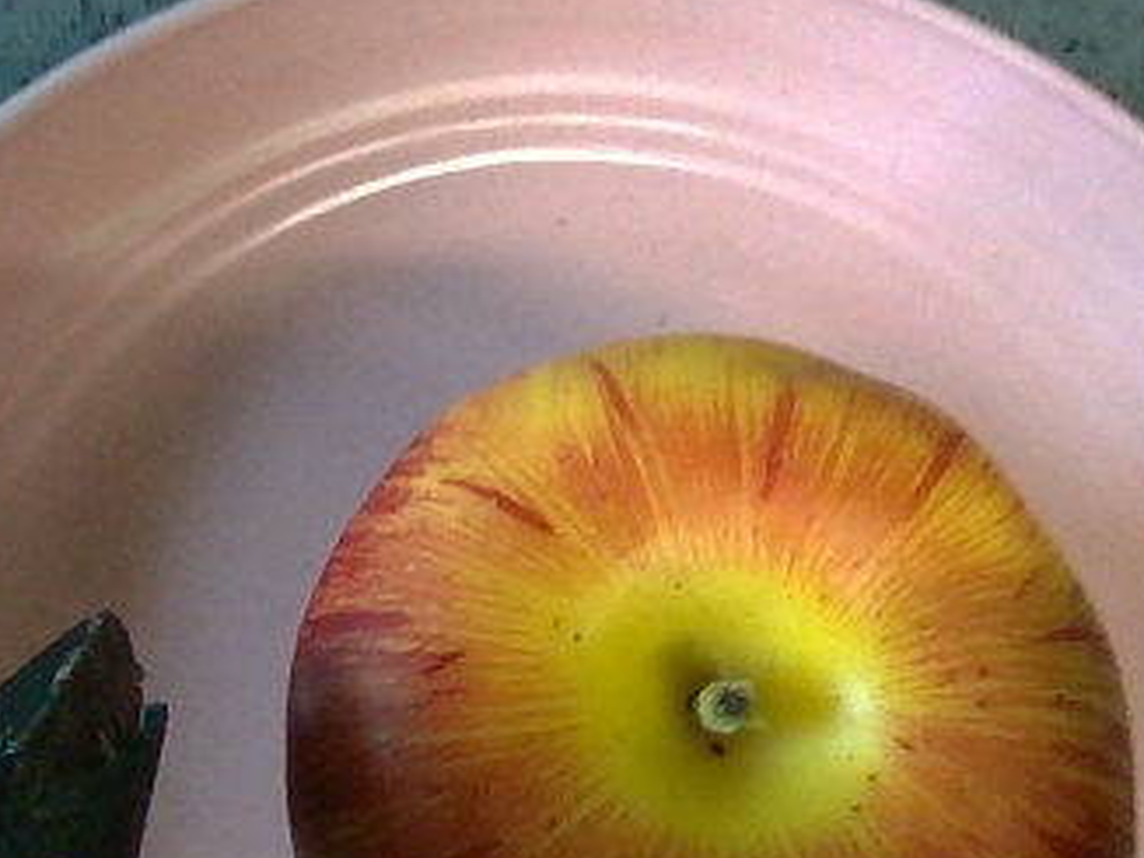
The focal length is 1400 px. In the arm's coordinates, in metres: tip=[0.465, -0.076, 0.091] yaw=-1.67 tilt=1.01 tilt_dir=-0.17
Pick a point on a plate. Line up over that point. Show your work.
Plate: at (131, 344)
Spot straight below the gripper: (698, 632)
Gap right in the picture: about -0.055 m
Gap up in the picture: about 0.047 m
Picture right, in the arm's axes = (cos(yaw), sin(yaw)) = (cos(-1.67), sin(-1.67)) = (-0.099, -0.995)
Picture up, in the arm's axes = (-sin(yaw), cos(yaw)) = (0.995, -0.099)
Move = gap right * picture right + gap up * picture up = -0.055 * (-0.099, -0.995) + 0.047 * (0.995, -0.099) = (0.052, 0.050) m
New position = tip + move = (0.465, -0.076) + (0.052, 0.050) = (0.517, -0.026) m
Length of the move = sqrt(0.052^2 + 0.050^2) = 0.072 m
Lined up before moving (within 0.02 m)? 0.072 >= 0.02, so no
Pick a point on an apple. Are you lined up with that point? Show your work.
Apple: at (711, 824)
Spot straight below the gripper: (698, 632)
Gap right in the picture: about 0.000 m
Gap up in the picture: about -0.013 m
Picture right, in the arm's axes = (cos(yaw), sin(yaw)) = (cos(-1.67), sin(-1.67)) = (-0.099, -0.995)
Picture up, in the arm's axes = (-sin(yaw), cos(yaw)) = (0.995, -0.099)
Move = gap right * picture right + gap up * picture up = 0.000 * (-0.099, -0.995) + (-0.013) * (0.995, -0.099) = (-0.013, 0.001) m
New position = tip + move = (0.465, -0.076) + (-0.013, 0.001) = (0.452, -0.075) m
Length of the move = sqrt((-0.013)^2 + 0.001^2) = 0.013 m
Lined up (within 0.02 m)? 0.013 < 0.02, so yes
